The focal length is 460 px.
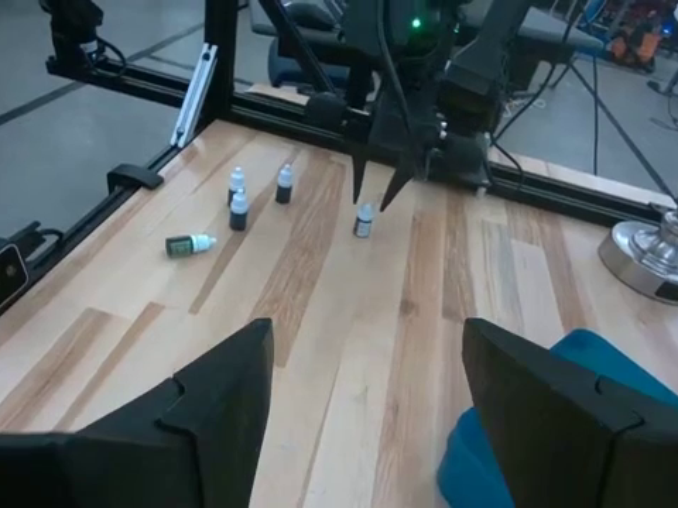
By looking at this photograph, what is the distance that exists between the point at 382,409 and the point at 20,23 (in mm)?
3819

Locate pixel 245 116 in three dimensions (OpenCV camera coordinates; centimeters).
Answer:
(-14.4, -21.0, 69.9)

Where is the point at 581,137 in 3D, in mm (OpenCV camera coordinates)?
(1786, -859, 3434)

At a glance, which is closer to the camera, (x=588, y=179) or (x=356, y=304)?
(x=356, y=304)

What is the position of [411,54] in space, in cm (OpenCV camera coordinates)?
(6.3, -17.3, 40.0)

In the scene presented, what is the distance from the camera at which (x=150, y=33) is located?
325.8 centimetres

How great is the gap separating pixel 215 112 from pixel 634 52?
232.06 inches

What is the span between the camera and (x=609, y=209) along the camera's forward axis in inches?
27.54

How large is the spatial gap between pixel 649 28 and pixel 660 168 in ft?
8.843

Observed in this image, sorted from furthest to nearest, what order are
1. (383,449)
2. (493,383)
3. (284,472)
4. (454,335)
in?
(454,335)
(383,449)
(284,472)
(493,383)

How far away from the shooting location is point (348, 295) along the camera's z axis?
0.462 metres

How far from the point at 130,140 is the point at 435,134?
6.894 feet

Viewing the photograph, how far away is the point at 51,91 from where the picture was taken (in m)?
2.378

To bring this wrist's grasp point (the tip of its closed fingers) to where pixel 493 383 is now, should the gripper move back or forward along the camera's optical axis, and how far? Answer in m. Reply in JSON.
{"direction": "back", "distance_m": 0.018}

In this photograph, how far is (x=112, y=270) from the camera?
0.422m

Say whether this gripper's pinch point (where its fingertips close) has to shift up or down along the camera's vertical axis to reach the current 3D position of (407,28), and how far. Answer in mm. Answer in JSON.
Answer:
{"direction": "up", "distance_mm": 199}

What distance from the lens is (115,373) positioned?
1.127 feet

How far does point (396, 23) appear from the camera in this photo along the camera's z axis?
1.202 ft

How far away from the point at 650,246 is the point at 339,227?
1.278 ft

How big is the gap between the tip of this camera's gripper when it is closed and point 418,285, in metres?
0.395

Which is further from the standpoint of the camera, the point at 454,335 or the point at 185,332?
the point at 454,335

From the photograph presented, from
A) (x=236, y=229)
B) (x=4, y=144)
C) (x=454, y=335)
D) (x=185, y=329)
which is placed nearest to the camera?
(x=185, y=329)

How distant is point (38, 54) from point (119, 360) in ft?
10.308

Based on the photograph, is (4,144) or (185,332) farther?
(4,144)

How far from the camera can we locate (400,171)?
48.7cm

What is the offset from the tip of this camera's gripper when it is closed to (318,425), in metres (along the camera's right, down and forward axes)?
(-0.023, 0.111, 0.237)

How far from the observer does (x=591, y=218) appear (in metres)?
0.682
